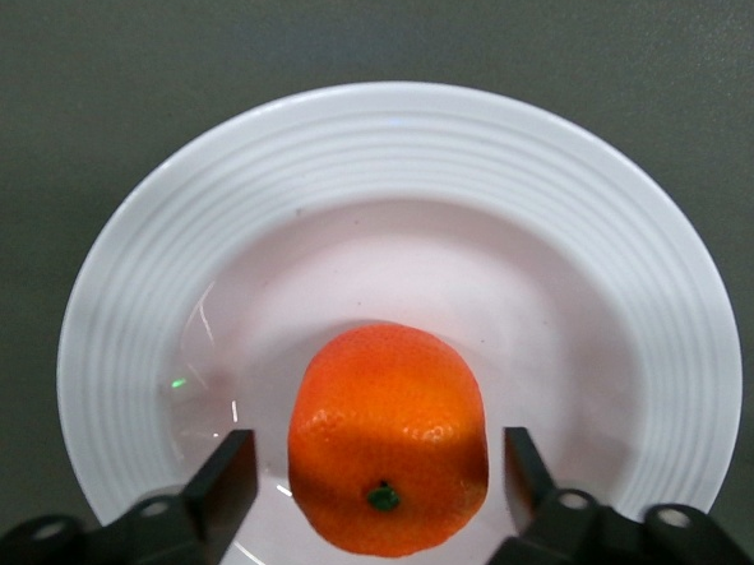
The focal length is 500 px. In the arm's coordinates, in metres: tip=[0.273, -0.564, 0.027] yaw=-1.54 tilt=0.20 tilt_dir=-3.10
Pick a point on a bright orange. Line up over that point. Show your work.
Bright orange: pixel (387, 458)
Spot straight below the gripper: (381, 466)
Gap right in the image ≈ 0.004 m
Gap up in the image ≈ 0.023 m
Image right, in the arm's axes = (cos(yaw), sin(yaw)) = (cos(-1.54), sin(-1.54)) = (0.031, -1.000)
Image up, in the arm's axes = (-sin(yaw), cos(yaw)) = (1.000, 0.031)
Move = gap right · image right + gap up · image up = 0.004 · (0.031, -1.000) + 0.023 · (1.000, 0.031) = (0.023, -0.003) m
New position = tip + move = (0.273, -0.564) + (0.023, -0.003) = (0.296, -0.567) m
Length of the move = √(0.023² + (-0.003)²) = 0.023 m
Lined up before the move (within 0.02 m)? 0.023 ≥ 0.02, so no
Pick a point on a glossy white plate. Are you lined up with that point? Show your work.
Glossy white plate: pixel (638, 287)
Spot straight below the gripper: (381, 466)
Gap right in the image ≈ 0.080 m
Gap up in the image ≈ 0.061 m
Image right, in the arm's axes = (cos(yaw), sin(yaw)) = (cos(-1.54), sin(-1.54)) = (0.031, -1.000)
Image up, in the arm's axes = (-sin(yaw), cos(yaw)) = (1.000, 0.031)
Move = gap right · image right + gap up · image up = 0.080 · (0.031, -1.000) + 0.061 · (1.000, 0.031) = (0.063, -0.078) m
New position = tip + move = (0.273, -0.564) + (0.063, -0.078) = (0.336, -0.642) m
Length of the move = √(0.063² + (-0.078)²) = 0.100 m
Lined up (within 0.02 m)? 0.100 ≥ 0.02, so no
